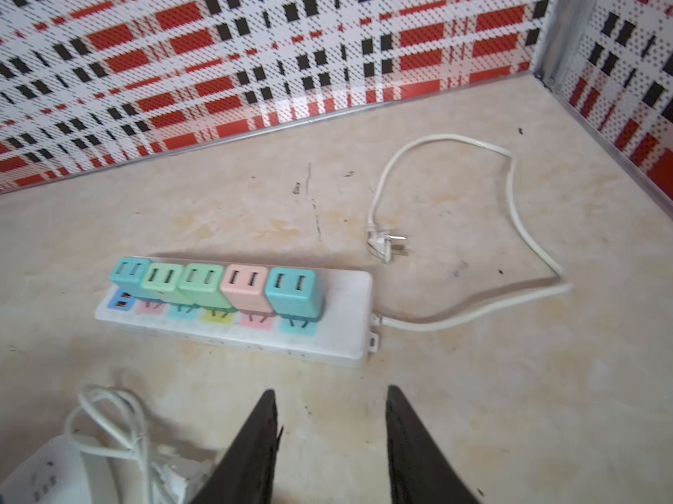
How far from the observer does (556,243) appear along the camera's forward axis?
0.285m

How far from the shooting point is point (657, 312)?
0.781 feet

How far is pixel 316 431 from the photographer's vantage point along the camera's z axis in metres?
0.233

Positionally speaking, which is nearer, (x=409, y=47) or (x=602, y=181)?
(x=602, y=181)

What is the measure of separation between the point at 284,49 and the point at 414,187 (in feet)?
1.030

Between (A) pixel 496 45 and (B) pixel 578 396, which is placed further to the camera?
(A) pixel 496 45

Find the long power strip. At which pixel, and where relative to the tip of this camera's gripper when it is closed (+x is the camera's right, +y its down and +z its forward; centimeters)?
[346, 322], offset (1.3, 0.8, 15.0)

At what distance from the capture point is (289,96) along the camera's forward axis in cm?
51.6

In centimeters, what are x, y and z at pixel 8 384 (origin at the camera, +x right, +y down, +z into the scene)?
(-37.1, 14.0, 30.9)

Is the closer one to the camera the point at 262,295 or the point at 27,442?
the point at 262,295

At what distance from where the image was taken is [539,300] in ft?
0.849

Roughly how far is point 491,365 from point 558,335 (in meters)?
0.061

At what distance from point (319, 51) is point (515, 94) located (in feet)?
1.018

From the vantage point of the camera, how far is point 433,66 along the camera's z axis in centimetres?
47.9

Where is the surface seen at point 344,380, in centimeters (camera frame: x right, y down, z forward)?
(0.6, 10.5, 25.1)

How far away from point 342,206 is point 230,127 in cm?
33.8

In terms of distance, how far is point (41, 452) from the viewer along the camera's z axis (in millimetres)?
233

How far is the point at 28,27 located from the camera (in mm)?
396
